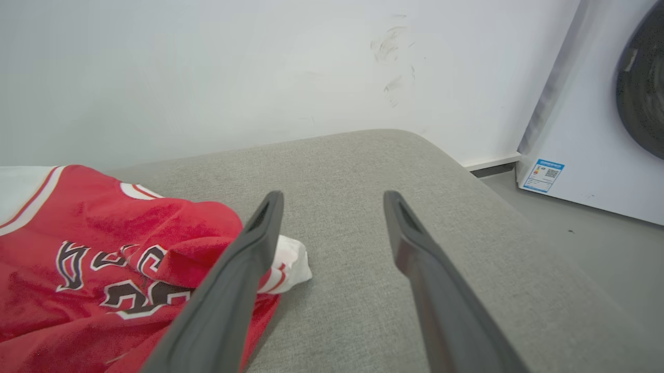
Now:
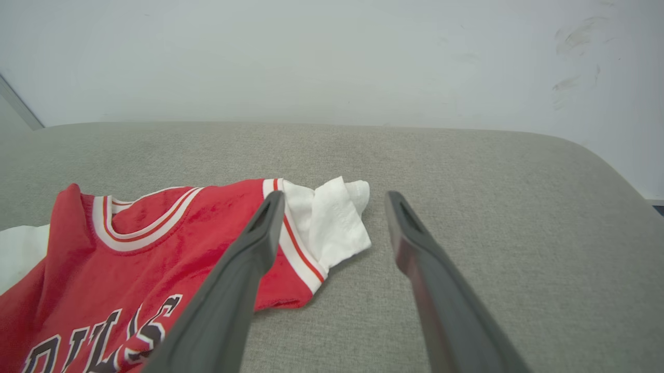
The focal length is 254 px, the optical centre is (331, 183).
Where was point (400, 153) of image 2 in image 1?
[242, 170]
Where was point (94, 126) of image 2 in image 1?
out of view
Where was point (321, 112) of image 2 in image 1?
[180, 146]
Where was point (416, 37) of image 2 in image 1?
[253, 61]
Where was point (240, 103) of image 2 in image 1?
[82, 154]
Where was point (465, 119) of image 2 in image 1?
[323, 129]
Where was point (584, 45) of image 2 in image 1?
[395, 51]
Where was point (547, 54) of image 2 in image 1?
[368, 62]
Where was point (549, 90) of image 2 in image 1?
[381, 92]
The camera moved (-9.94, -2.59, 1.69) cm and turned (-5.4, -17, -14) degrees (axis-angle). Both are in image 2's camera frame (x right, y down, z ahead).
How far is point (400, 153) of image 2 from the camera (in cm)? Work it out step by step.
Same point in image 1: (242, 170)
Lens distortion: small
Without the rotation = (242, 170) rotated by (5.4, 17, 14) degrees = (328, 136)
Disparity in x = 328 - 400 = -72 px
Pixels from centre = 328 - 331 = -3 px
Depth = (focal length · move right - pixels from centre · move ahead) / disparity = (254 · (-9.94) - (-3) · 1.69) / (-72) = (-2524.76 - (-5.07)) / (-72) = -2519.69 / (-72) = 35.0 cm
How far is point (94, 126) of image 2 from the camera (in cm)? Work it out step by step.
Same point in image 1: out of view, so can't triangulate
Estimated depth ≈ 48.3 cm
